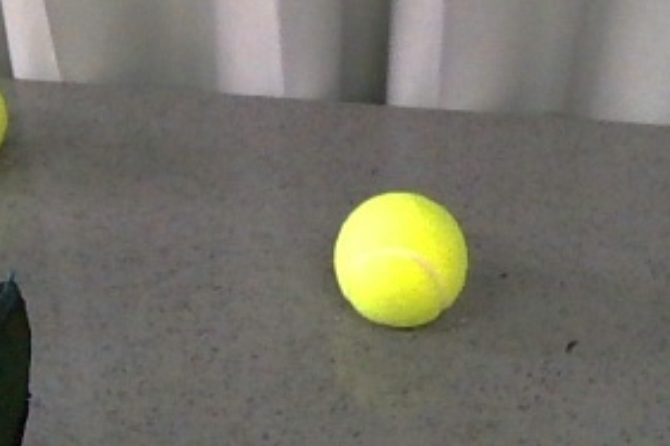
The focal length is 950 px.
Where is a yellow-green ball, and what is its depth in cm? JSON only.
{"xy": [404, 256], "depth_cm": 45.2}
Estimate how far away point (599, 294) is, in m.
0.51
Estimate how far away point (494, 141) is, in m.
0.64
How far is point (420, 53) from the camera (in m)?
0.66
